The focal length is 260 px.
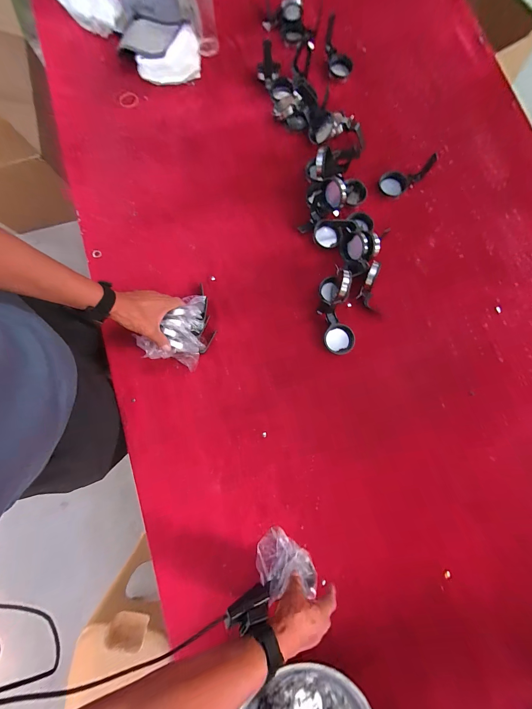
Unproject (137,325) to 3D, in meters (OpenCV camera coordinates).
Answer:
(-0.241, -0.053, 0.493)

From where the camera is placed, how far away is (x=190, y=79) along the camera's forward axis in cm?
76.4

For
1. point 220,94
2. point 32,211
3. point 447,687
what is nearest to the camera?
point 447,687

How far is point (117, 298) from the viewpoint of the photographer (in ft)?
1.564

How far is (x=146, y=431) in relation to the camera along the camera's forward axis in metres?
0.607

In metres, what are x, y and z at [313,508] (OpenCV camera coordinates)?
(0.108, 0.346, 0.589)

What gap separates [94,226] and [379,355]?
2.680ft

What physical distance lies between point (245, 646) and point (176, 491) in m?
0.298

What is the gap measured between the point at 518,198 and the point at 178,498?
116.5 centimetres

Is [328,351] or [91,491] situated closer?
[328,351]

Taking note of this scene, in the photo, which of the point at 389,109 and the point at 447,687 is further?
the point at 389,109

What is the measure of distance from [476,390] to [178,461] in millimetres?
715

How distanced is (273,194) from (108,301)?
49.0 centimetres

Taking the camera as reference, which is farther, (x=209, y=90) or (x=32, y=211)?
(x=32, y=211)

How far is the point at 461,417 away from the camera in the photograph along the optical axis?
61.1cm

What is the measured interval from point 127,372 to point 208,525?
0.383 metres

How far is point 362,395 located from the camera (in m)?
0.656

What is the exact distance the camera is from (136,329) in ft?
1.630

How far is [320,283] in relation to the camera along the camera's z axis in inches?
25.97

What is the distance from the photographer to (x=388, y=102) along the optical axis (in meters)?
0.780

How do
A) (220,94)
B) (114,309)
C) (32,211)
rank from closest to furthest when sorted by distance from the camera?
(114,309), (220,94), (32,211)

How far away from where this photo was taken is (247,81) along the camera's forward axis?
76.3cm

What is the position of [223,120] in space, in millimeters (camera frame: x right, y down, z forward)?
(-120, -656, 733)
